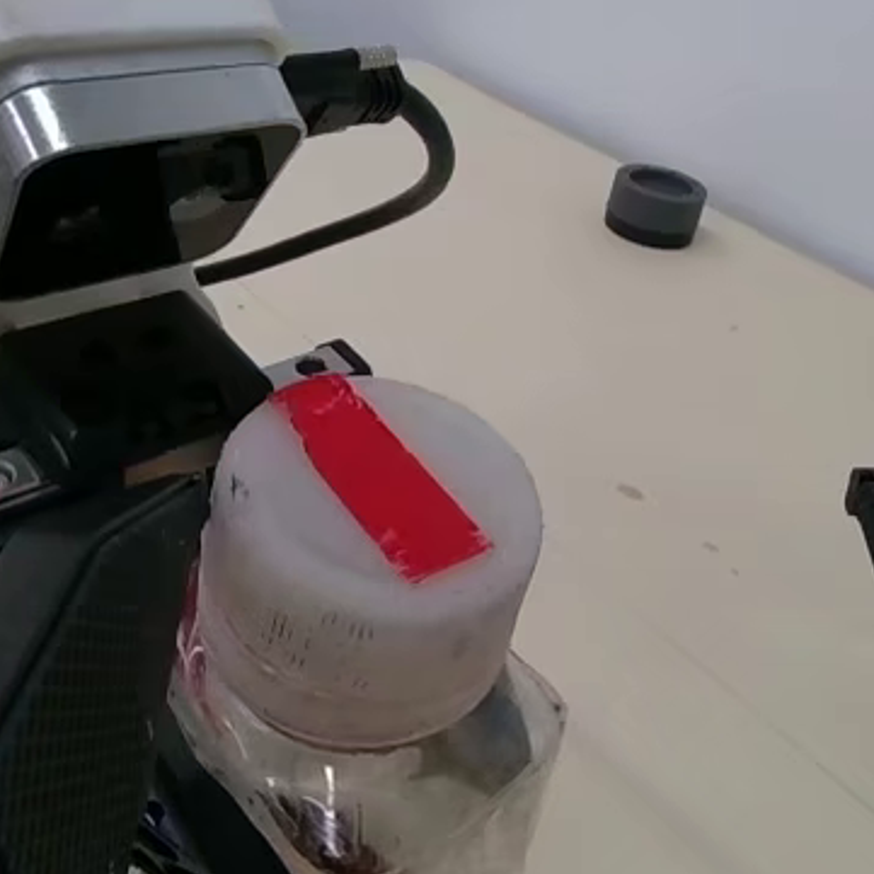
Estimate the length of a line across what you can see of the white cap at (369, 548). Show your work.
Real size ≈ 4.5 cm
Edges: (329, 744), (404, 384)
Size in the image = sqrt((404 - 329)^2 + (744 - 384)^2) = 368 px
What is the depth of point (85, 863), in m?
0.068
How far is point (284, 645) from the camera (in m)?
0.106
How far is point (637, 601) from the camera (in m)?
0.370
